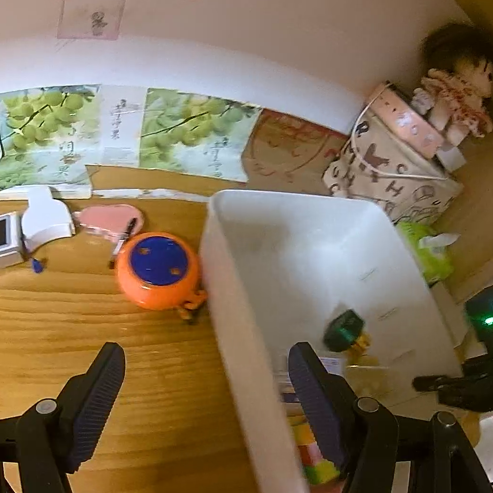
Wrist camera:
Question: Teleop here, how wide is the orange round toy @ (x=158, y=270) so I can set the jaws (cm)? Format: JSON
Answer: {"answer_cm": 7.8}

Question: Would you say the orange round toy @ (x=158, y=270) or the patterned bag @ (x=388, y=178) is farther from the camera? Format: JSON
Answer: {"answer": "patterned bag"}

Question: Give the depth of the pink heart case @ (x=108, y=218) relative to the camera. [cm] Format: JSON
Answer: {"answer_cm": 29.0}

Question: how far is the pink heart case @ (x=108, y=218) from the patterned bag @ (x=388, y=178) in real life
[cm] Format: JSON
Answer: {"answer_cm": 35.6}

